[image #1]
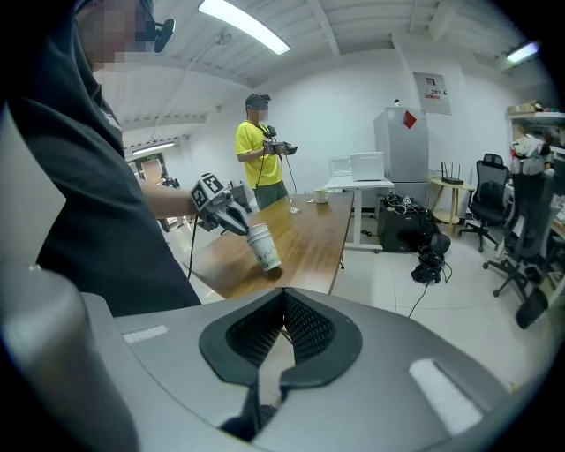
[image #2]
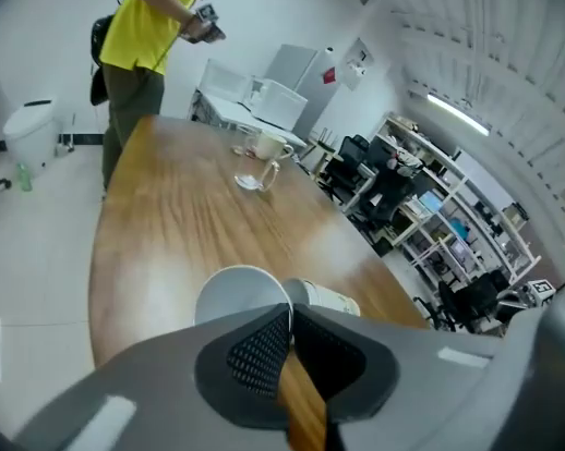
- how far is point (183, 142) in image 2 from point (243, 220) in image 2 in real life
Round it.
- Around 31 cm.
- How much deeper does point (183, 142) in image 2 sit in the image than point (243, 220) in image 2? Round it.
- Around 9 cm deeper.
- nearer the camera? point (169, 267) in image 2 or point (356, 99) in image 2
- It looks like point (169, 267) in image 2 is nearer.
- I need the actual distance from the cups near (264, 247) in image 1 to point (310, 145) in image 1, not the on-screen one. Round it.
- Around 223 cm.
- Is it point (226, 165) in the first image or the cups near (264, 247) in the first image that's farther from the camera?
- That would be point (226, 165) in the first image.
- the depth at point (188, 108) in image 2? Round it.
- 134 cm or so.
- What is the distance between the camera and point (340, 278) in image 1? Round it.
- Estimated at 113 cm.
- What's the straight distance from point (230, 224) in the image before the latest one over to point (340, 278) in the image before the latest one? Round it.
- It comes to 114 cm.
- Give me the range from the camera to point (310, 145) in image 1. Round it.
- 205 cm or so.
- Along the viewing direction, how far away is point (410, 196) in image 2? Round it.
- Estimated at 225 cm.
